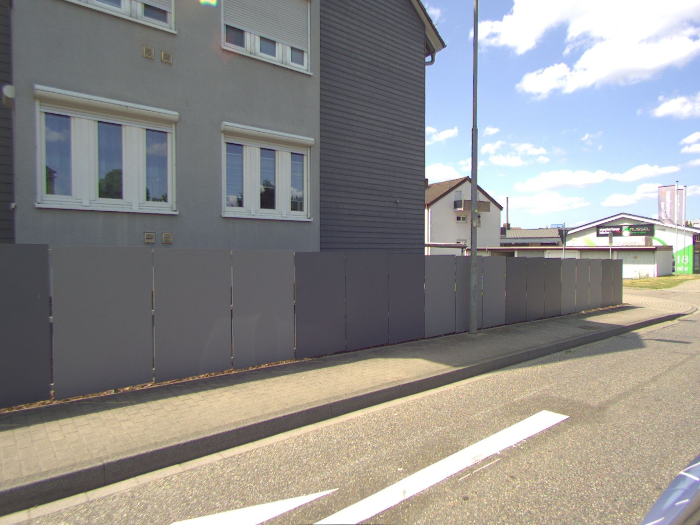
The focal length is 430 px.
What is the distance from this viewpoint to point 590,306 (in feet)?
40.3

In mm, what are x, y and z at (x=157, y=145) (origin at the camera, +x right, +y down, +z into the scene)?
(-3013, -1759, 6732)

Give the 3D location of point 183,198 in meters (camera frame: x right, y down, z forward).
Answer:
(-2.57, -0.95, 6.66)

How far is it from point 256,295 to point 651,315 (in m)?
10.7

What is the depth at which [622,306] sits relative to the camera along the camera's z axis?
1326cm

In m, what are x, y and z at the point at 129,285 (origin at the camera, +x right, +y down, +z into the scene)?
(-2.28, 0.23, 4.47)

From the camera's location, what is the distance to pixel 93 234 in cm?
592

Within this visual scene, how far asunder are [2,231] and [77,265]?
3217 millimetres

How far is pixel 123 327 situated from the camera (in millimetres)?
4412

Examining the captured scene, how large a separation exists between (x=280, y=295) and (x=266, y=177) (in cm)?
281

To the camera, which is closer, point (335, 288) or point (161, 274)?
point (161, 274)

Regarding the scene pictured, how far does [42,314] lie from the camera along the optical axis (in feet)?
13.0

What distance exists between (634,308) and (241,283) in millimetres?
12321

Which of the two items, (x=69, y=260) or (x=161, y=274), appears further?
(x=161, y=274)

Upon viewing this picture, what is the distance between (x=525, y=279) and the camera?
9.83 m

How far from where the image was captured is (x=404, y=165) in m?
11.4

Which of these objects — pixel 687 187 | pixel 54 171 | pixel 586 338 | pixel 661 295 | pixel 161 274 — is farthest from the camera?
pixel 687 187

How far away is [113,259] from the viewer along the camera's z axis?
14.3 ft

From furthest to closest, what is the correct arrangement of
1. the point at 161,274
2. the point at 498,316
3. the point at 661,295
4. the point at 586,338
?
the point at 661,295, the point at 498,316, the point at 586,338, the point at 161,274

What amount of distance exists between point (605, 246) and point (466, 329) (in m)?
33.3

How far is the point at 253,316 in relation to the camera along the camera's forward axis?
17.7ft

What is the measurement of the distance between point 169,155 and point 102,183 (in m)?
1.01

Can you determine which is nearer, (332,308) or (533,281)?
(332,308)
